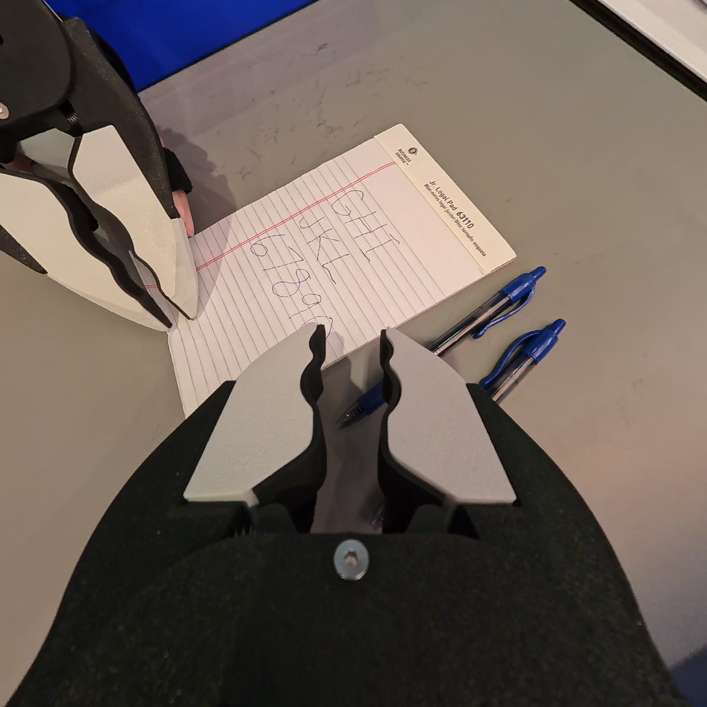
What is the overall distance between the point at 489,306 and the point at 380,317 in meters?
0.060

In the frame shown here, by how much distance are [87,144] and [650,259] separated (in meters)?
0.288

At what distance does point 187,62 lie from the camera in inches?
9.89

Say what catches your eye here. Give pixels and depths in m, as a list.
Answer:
- pen (361,405): 0.154 m
- notepad (344,245): 0.189 m

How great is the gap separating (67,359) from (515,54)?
37.7cm

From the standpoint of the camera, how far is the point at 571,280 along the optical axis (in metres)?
0.169

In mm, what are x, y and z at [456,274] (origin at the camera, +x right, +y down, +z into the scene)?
(60, -46, 175)

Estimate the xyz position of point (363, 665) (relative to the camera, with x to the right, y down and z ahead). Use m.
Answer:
(0.001, 0.041, 0.038)

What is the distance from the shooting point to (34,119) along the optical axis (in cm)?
12.3

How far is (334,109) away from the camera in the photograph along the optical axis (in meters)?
0.223

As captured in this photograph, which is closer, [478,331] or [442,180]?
[478,331]

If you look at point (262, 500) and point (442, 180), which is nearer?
point (262, 500)

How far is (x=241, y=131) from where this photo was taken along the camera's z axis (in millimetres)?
227

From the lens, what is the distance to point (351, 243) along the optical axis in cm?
18.9

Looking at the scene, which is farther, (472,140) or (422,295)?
(472,140)

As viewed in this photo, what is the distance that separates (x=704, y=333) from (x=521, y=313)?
0.291 feet

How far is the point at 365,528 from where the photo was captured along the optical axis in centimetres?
14.6

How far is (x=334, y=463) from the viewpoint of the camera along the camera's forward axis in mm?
156
